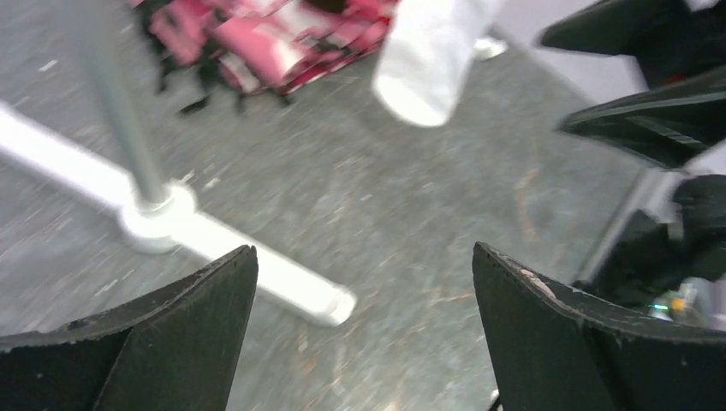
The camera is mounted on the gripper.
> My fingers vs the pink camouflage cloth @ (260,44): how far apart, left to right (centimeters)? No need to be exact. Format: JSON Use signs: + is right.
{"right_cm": -12}
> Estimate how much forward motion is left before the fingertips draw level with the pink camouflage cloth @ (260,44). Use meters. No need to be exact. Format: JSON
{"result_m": 0.33}
